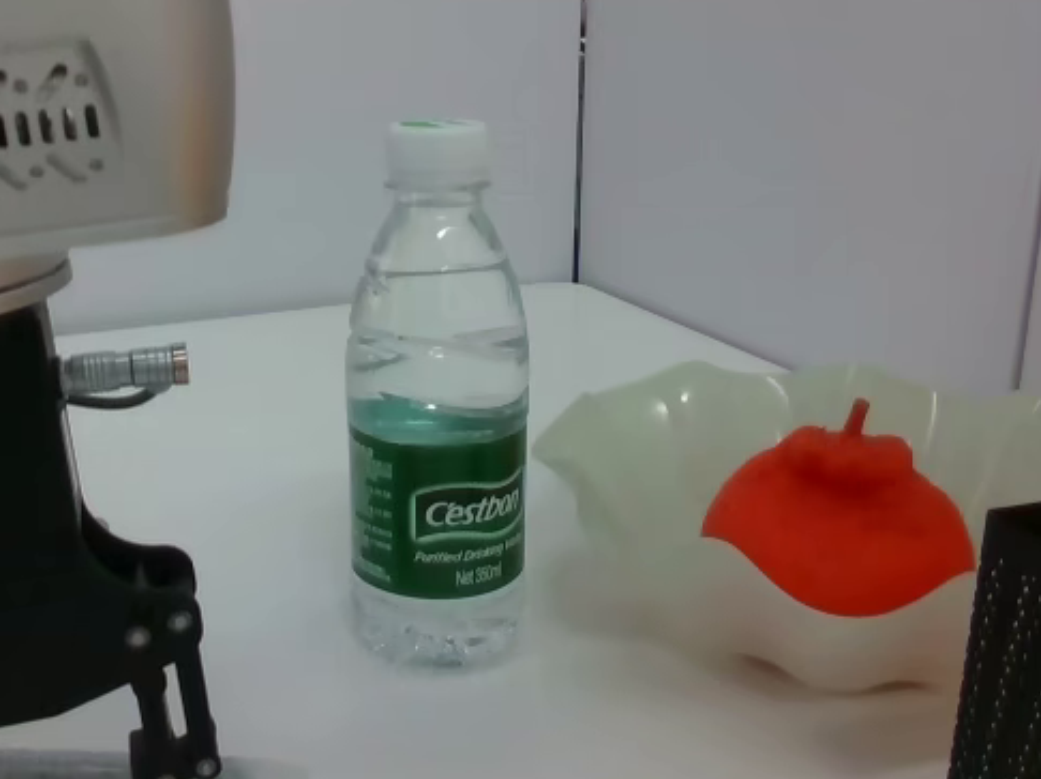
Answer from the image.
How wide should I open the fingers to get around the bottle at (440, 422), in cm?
5.8 cm

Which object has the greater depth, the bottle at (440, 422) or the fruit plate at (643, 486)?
the fruit plate

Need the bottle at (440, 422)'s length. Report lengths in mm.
176 mm

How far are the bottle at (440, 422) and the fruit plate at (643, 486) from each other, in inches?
5.8 in

